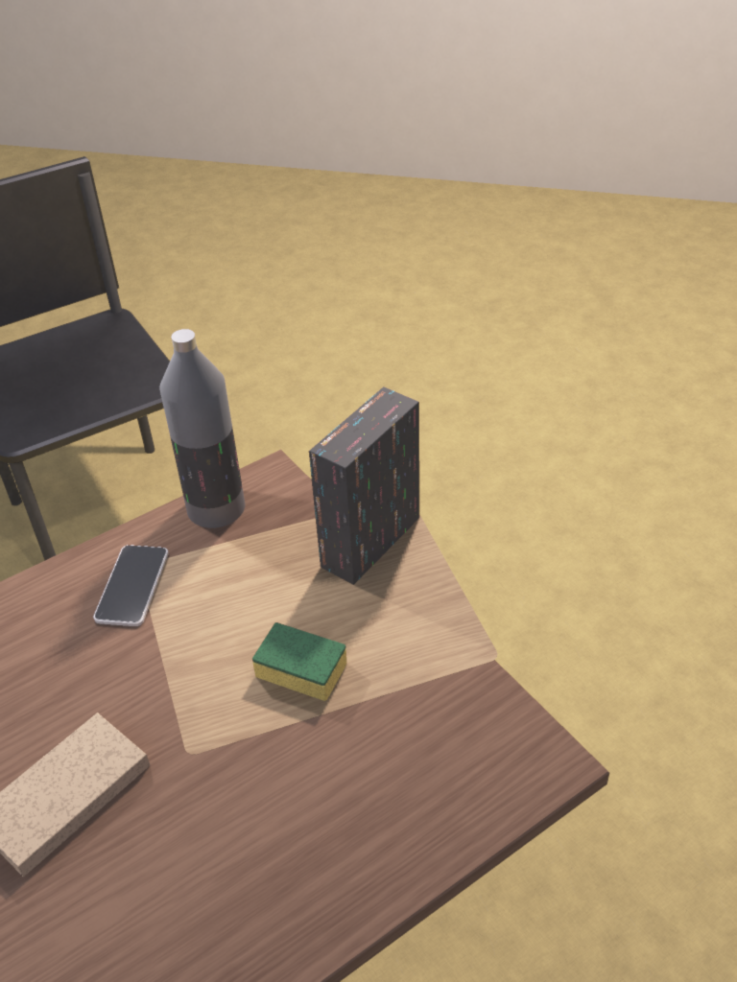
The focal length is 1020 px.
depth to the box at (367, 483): 4.4 feet
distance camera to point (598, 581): 8.0 feet
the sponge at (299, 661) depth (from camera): 4.2 feet
